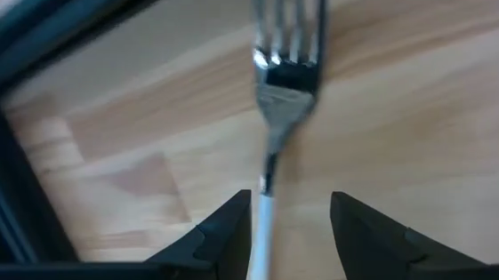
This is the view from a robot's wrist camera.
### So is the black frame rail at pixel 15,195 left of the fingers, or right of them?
Left

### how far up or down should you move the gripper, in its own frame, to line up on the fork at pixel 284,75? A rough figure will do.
5 cm up

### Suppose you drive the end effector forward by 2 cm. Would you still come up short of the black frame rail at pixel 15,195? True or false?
True

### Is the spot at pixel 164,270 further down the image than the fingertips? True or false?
True

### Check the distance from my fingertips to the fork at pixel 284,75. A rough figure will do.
5 cm

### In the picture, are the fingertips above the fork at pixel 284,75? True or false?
False

